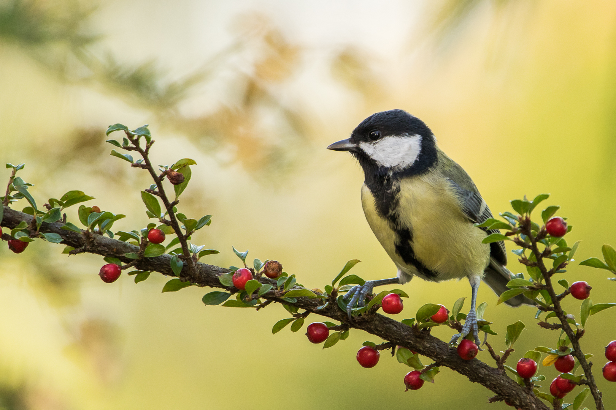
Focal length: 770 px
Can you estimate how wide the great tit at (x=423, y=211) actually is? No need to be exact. 6 cm
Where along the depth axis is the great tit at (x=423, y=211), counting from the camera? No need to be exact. 24 cm
